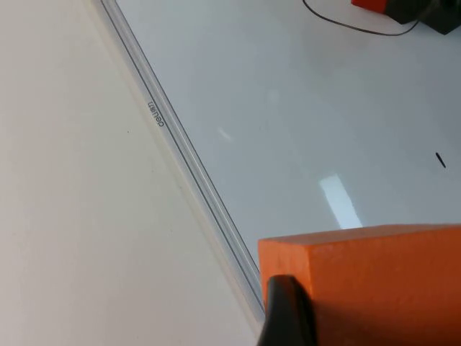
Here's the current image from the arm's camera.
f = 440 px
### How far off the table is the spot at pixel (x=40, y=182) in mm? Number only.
0

